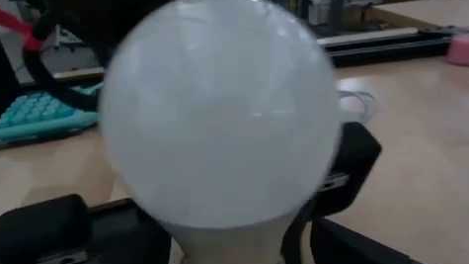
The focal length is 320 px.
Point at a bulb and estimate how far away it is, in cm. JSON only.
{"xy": [220, 124], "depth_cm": 5.9}
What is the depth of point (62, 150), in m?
0.372
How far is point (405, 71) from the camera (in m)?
0.451
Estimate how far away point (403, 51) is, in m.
0.483
